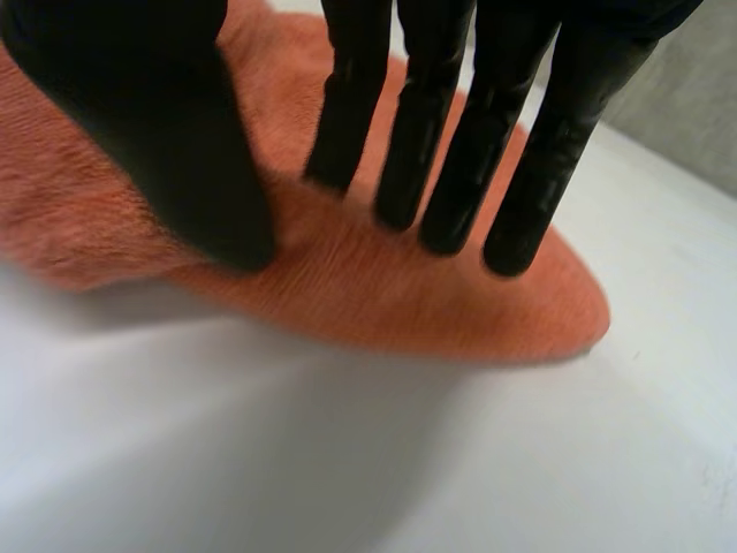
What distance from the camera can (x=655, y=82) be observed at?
0.603 metres

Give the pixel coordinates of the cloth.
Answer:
[380, 300]

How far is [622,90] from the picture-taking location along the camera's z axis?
631 mm

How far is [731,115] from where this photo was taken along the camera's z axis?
1.832 feet

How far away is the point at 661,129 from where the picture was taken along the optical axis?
2.008 ft

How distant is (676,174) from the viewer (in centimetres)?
56.9

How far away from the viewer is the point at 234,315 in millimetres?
190
